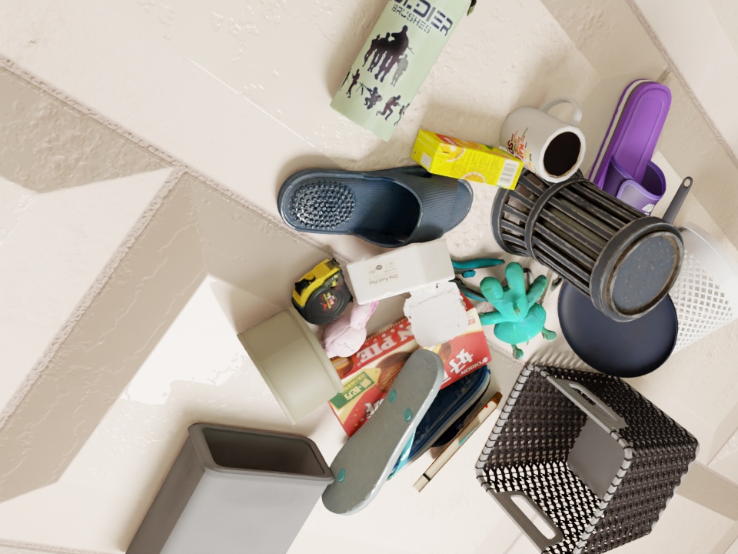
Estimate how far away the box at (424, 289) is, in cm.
88.7
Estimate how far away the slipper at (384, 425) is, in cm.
94.3
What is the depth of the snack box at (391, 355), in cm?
99.1
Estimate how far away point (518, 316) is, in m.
1.018
